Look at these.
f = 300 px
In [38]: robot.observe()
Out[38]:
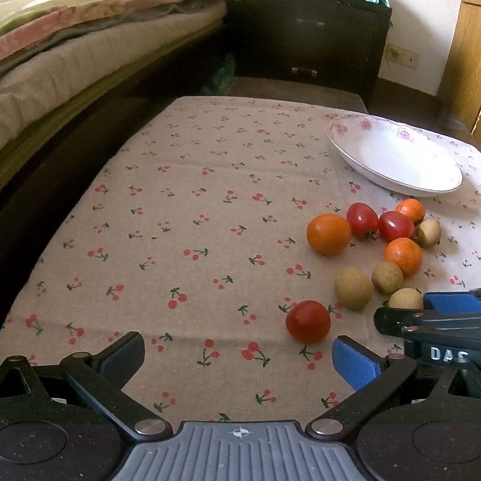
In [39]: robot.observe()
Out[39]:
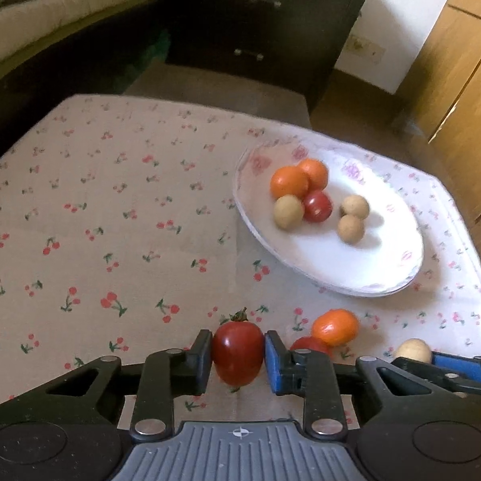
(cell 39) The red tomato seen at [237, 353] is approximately three centimetres in width.
